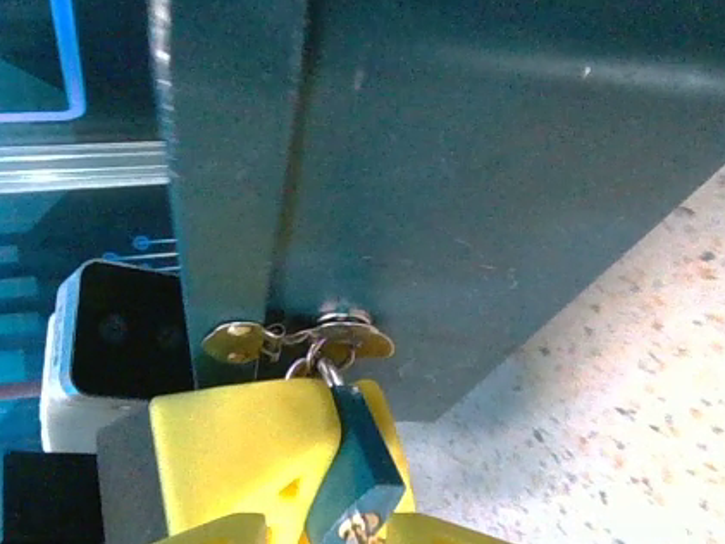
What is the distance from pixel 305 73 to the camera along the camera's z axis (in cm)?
7.8

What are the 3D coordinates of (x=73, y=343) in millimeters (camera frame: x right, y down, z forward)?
(-82, 20, 185)

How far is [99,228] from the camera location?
2.650 ft

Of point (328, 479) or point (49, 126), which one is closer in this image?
point (328, 479)

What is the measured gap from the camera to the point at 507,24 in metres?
0.078

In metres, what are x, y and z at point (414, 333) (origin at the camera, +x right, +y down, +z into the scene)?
(0.011, 0.013, 0.142)

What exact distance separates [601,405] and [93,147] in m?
0.764

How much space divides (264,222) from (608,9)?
5.3 cm

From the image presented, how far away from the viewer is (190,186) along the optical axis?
92mm

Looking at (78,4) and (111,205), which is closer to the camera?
(78,4)

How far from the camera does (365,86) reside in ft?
0.264

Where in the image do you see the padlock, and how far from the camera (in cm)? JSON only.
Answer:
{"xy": [355, 458], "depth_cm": 12.0}

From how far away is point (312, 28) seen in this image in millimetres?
75

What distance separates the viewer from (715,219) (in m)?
0.139

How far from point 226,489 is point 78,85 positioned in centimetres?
68.6

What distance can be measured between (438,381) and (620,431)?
1.82 inches

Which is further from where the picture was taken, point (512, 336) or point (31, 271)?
point (31, 271)

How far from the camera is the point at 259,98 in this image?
81 mm
